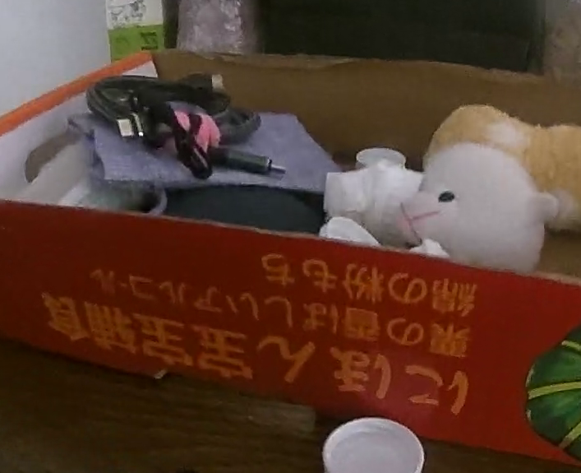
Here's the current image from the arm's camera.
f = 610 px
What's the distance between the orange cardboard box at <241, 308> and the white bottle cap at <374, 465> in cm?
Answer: 6.2 centimeters
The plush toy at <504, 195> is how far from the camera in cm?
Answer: 24.5 centimeters
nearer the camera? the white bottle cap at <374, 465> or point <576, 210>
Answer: the white bottle cap at <374, 465>
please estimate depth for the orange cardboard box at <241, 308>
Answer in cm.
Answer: 18.4 centimeters
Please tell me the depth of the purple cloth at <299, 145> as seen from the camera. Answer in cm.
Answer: 32.9 centimeters
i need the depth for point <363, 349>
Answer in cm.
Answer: 17.6 centimeters
